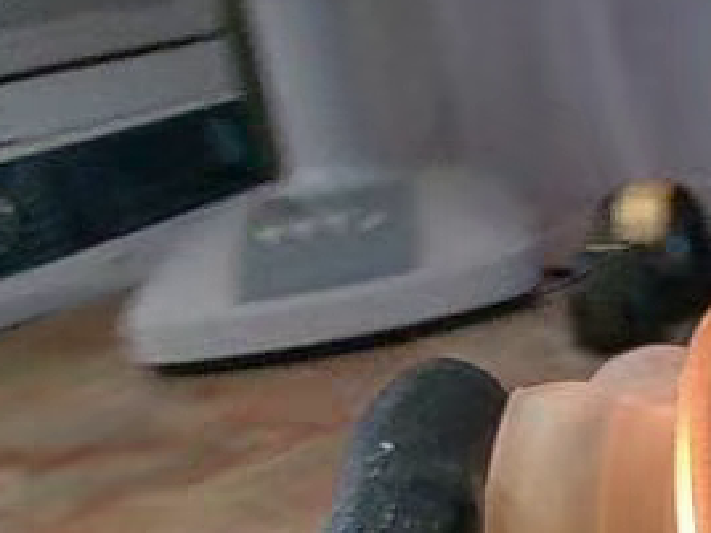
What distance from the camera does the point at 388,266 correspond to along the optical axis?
57.0 cm

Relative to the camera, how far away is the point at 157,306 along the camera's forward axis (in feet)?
1.97

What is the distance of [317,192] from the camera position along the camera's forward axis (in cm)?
66.5

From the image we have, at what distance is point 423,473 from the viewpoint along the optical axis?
81mm

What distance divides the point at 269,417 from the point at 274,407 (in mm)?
10

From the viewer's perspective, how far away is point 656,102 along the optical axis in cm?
74.2

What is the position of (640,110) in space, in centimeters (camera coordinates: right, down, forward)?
(19.9, -11.0, 73.5)

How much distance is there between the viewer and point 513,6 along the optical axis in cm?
76.5

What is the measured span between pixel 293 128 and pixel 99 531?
1.046ft

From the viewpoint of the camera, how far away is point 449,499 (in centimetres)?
7.8

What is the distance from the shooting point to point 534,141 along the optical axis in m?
0.79

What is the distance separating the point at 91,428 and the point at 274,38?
0.26m

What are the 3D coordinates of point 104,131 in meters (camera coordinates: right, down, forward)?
(-0.187, -0.101, 0.874)

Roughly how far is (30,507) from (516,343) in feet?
0.78

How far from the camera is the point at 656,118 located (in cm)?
74.2

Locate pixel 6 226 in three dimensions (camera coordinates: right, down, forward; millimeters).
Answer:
(-245, -26, 824)
